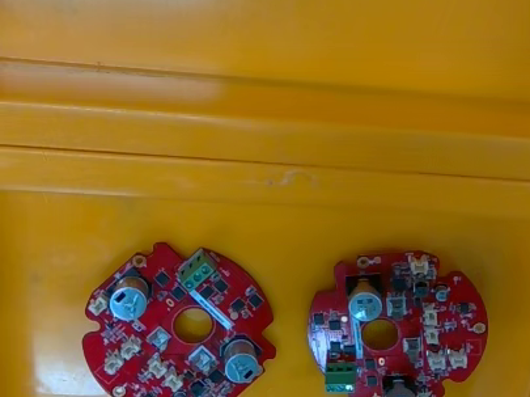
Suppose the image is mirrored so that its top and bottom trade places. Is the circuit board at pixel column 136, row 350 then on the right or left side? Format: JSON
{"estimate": "left"}
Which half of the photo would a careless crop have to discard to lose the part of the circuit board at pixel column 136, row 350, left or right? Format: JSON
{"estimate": "left"}
